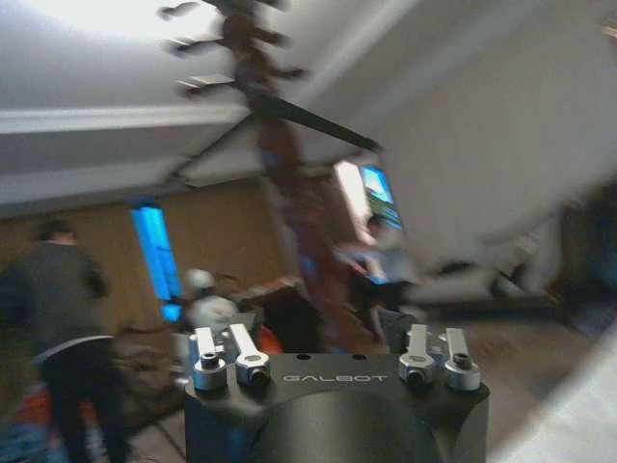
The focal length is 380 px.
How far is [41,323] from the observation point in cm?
188.3

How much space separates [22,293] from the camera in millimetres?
1906

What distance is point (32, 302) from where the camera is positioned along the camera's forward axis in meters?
1.899
